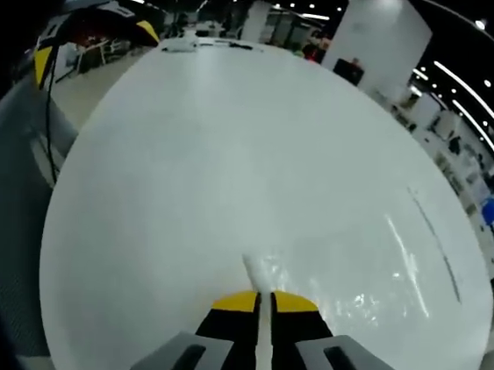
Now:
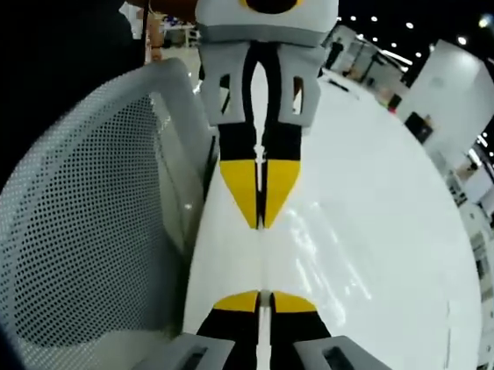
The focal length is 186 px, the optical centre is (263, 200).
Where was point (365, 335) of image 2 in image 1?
hidden
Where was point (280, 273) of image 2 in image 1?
[109, 220]
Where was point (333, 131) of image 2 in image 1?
[217, 76]
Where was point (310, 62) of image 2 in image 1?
moved
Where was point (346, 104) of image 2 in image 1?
[246, 57]
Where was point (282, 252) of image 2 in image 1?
[114, 196]
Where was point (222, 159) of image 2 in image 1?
moved
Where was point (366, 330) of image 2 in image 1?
hidden
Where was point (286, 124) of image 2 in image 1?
moved
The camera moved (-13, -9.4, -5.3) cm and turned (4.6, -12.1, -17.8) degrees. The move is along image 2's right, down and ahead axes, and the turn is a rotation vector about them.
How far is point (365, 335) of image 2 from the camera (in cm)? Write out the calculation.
In image 1: hidden, so can't triangulate
Depth: about 17.4 cm
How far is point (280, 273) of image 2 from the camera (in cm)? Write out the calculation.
In image 1: (109, 220)
Lens distortion: too large to triangulate
Depth: about 20.3 cm
